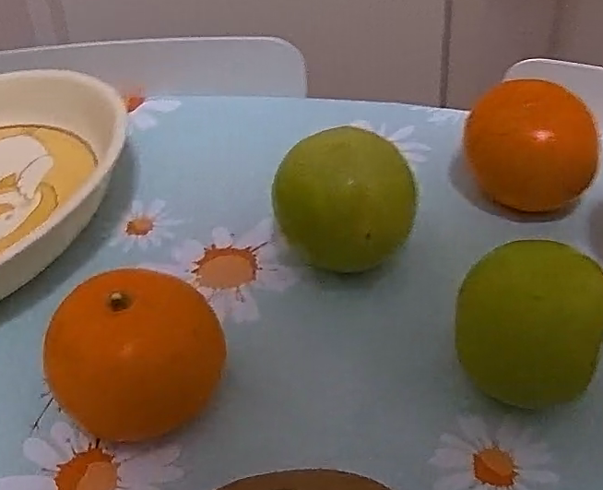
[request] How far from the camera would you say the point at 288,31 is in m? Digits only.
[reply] 1.273
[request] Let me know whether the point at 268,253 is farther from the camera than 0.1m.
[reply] yes
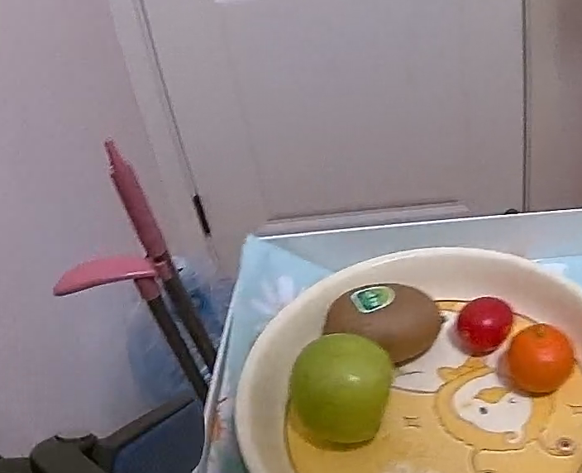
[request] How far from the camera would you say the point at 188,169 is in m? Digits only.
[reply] 1.411
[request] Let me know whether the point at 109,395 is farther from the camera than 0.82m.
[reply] yes
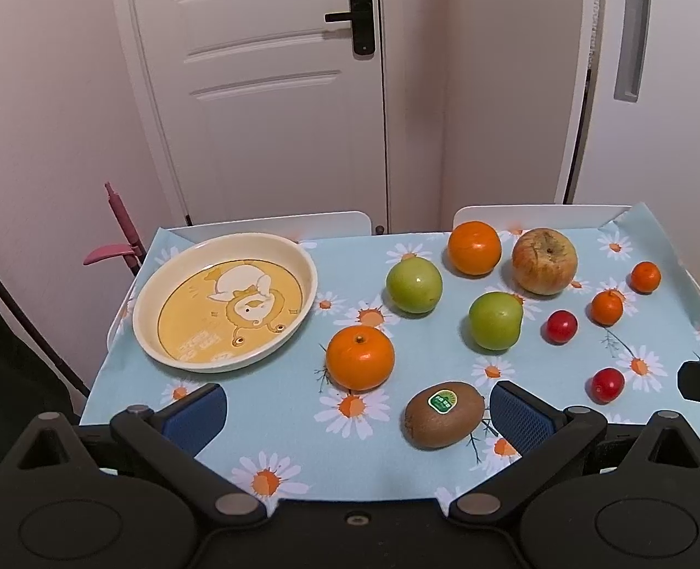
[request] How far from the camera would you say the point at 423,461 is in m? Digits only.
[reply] 0.293
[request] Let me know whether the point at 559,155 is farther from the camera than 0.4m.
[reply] yes
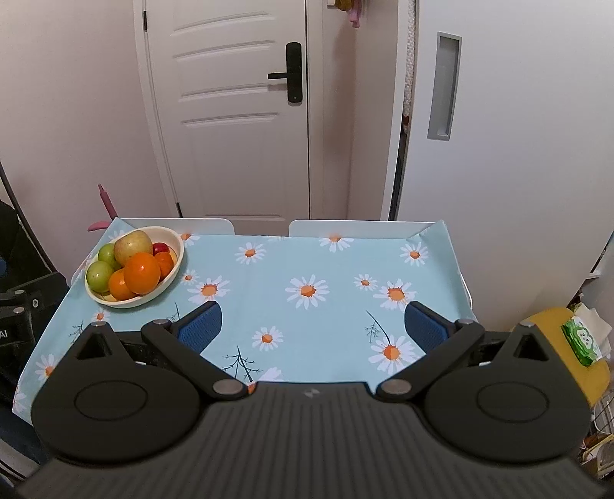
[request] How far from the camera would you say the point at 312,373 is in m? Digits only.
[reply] 0.315
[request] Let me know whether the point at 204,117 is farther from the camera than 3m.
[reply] no
